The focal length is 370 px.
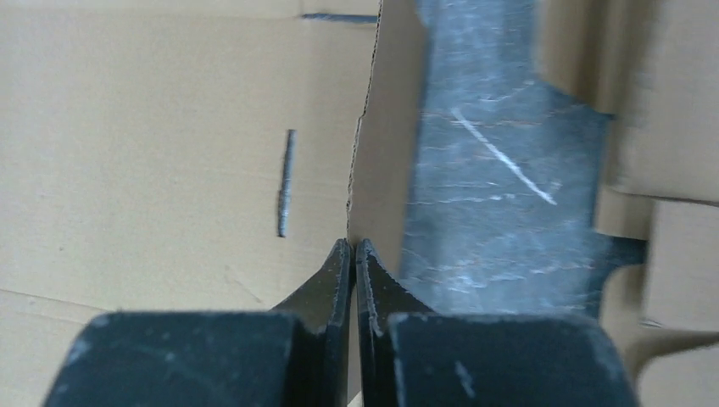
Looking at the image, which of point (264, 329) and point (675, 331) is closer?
point (264, 329)

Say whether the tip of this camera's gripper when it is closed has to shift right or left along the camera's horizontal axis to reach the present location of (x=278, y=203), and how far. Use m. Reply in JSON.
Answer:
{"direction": "left", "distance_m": 0.043}

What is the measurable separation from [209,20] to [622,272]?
9.86 inches

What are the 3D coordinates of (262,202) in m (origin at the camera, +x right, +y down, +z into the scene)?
(-0.053, -0.001, 0.206)

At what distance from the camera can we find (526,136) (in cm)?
18.4

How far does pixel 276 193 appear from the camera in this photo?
0.671 feet

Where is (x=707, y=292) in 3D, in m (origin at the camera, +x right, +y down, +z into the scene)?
(0.155, 0.039, 0.161)

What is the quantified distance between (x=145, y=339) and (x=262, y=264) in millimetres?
179

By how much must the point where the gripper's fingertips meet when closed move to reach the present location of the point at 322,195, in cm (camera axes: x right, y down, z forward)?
(-1.8, -2.2, 5.1)

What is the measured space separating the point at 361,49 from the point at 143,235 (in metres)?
0.166

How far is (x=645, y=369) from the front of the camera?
0.158 m

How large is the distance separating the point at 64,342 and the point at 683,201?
1.157 feet

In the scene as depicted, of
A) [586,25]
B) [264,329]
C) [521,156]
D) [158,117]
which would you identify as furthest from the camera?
[158,117]

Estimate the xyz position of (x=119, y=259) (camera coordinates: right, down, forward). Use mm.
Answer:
(-145, 33, 221)

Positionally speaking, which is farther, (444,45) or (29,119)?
(29,119)

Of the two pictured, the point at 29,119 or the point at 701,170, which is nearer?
the point at 701,170

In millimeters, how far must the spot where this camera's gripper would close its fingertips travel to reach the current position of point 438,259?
63

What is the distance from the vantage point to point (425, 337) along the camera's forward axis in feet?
0.106

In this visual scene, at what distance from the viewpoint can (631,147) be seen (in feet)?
0.556

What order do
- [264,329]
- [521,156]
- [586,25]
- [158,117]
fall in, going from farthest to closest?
[158,117], [521,156], [586,25], [264,329]

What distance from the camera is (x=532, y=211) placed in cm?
18.5

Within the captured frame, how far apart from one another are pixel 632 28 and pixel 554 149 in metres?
0.062

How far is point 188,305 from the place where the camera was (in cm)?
21.4

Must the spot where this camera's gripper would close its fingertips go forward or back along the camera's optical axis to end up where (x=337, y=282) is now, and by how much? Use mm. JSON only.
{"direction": "back", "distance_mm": 54}

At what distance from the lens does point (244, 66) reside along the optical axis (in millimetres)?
205

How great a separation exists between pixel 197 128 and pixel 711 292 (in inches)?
10.53

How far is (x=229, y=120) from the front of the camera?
0.681 feet
